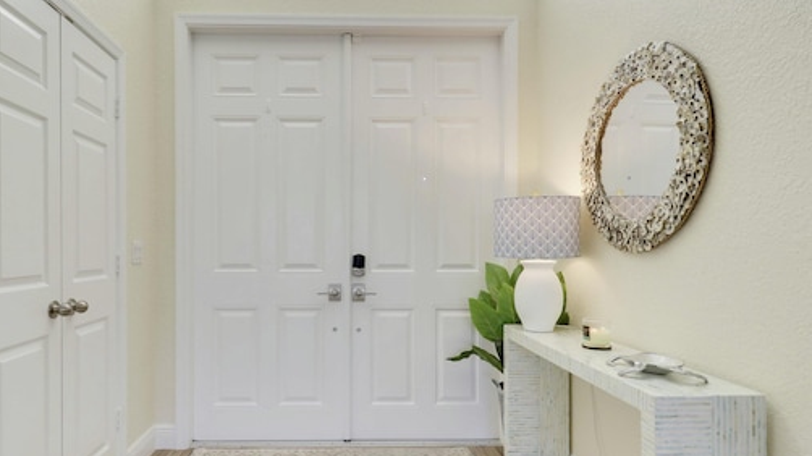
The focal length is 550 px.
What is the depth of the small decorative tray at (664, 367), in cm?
169.2
